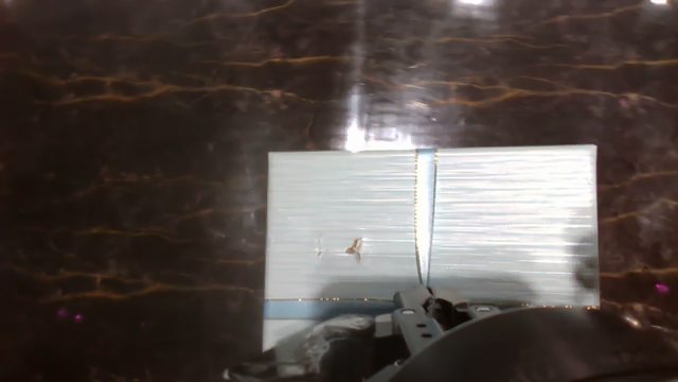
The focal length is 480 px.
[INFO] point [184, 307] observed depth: 349 mm.
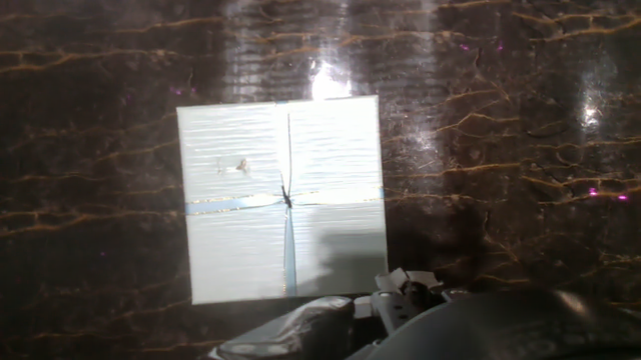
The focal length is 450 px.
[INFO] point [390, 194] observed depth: 416 mm.
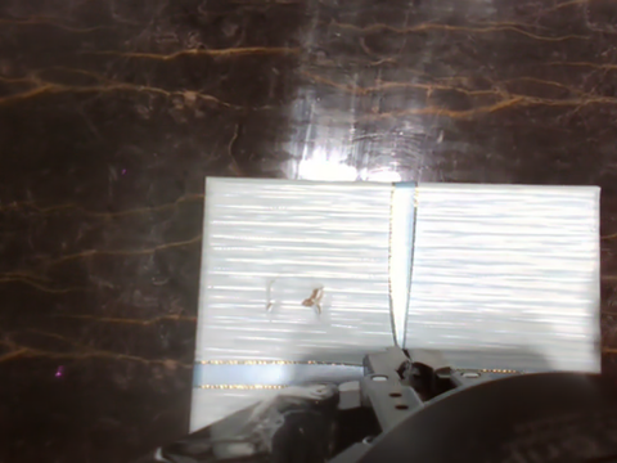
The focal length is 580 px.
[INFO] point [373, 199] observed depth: 284 mm.
